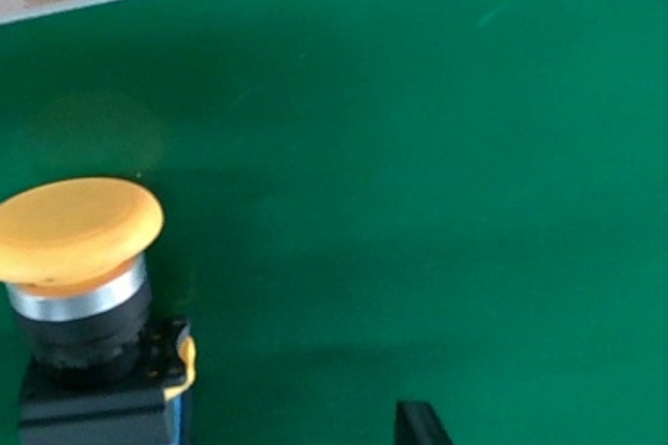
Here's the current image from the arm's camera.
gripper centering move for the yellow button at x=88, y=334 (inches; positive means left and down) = (0.8, -1.1)
